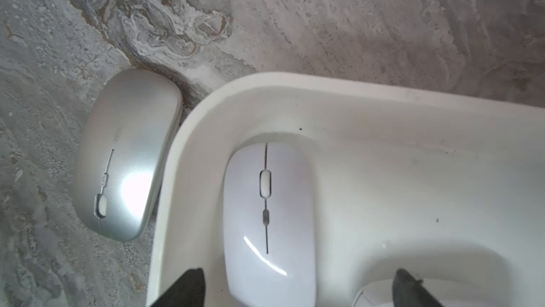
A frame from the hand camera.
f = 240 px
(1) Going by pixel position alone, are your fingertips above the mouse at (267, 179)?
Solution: no
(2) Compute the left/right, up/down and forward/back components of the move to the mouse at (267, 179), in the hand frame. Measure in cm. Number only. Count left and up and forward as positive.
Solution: [+2.0, +0.5, +5.9]
